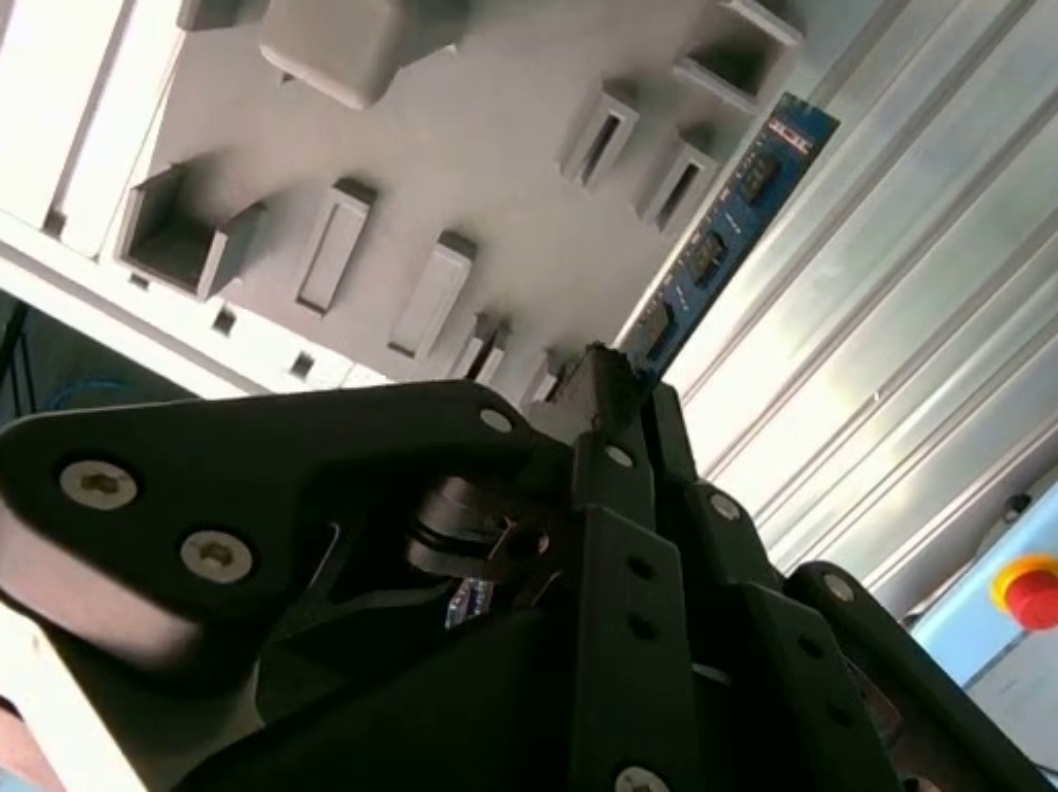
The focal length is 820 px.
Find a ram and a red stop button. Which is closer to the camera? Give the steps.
Ram: at (733, 199), depth ≈ 14.9 cm
Red stop button: at (1034, 592), depth ≈ 38.8 cm
Compare the depths: 14.9 < 38.8
Closer: ram
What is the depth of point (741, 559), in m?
0.120
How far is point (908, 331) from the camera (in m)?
0.377
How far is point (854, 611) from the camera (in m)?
0.121
